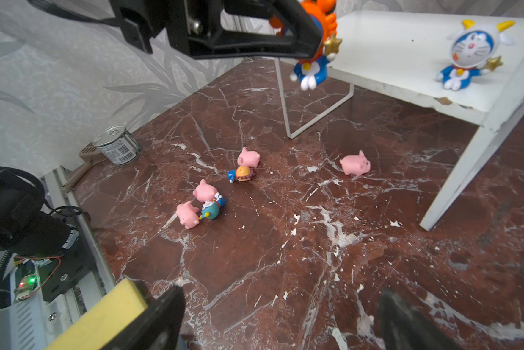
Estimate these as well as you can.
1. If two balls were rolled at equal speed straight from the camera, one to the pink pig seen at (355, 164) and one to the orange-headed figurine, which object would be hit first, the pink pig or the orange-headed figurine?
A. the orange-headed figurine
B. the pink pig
A. the orange-headed figurine
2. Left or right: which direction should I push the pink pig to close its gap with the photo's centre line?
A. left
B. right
A. left
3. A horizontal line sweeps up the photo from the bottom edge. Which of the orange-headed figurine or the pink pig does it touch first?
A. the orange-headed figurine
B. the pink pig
B. the pink pig
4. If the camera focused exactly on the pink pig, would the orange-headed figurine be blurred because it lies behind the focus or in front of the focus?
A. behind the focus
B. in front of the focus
B. in front of the focus
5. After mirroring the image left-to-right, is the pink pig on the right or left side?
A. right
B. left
B. left
